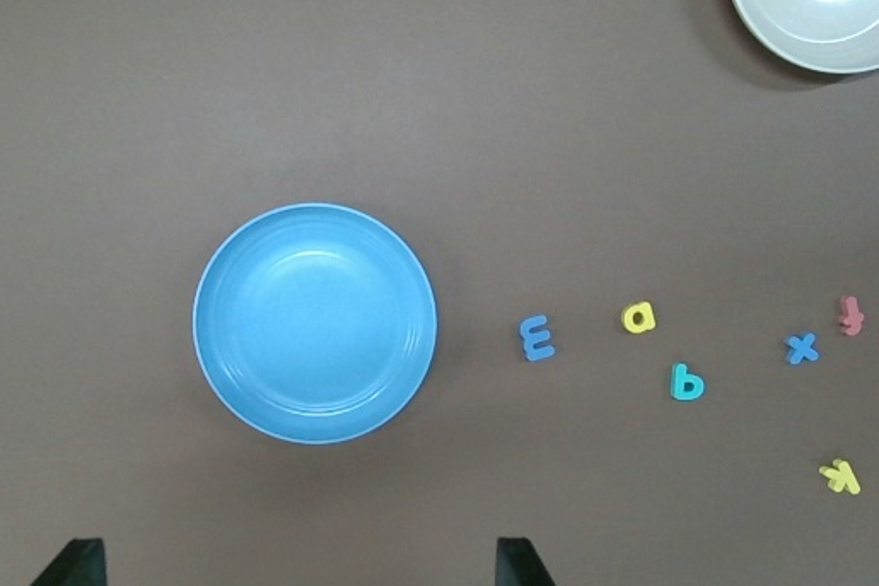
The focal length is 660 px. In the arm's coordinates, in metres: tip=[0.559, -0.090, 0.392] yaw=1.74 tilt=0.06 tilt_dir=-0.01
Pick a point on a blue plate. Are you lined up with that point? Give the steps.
Blue plate: pixel (314, 322)
Going straight down, the gripper lands at: (337, 308)
Offset right in the picture ≈ -0.019 m
Offset up in the picture ≈ -0.011 m
Picture right, in the arm's axes = (cos(yaw), sin(yaw)) = (cos(1.74), sin(1.74)) = (-0.168, 0.986)
Picture up, in the arm's axes = (-sin(yaw), cos(yaw)) = (-0.986, -0.168)
Move = offset right * picture right + offset up * picture up = -0.019 * (-0.168, 0.986) + (-0.011) * (-0.986, -0.168) = (0.014, -0.017) m
Goal = tip + move = (0.559, -0.090) + (0.014, -0.017) = (0.573, -0.107) m
Distance to move = sqrt(0.014^2 + (-0.017)^2) = 0.022 m
Lined up (within 0.02 m)? 0.022 >= 0.02, so no
